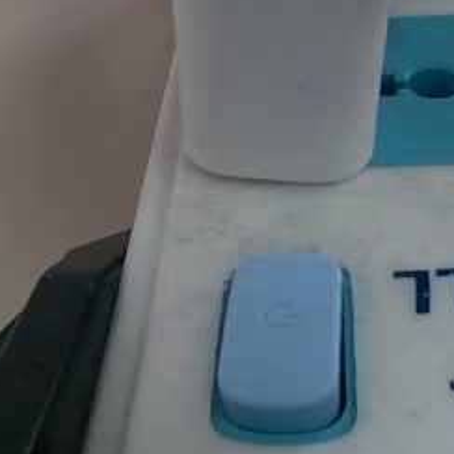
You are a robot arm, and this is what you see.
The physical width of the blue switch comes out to 11 mm.
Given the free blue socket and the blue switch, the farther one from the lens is the free blue socket.
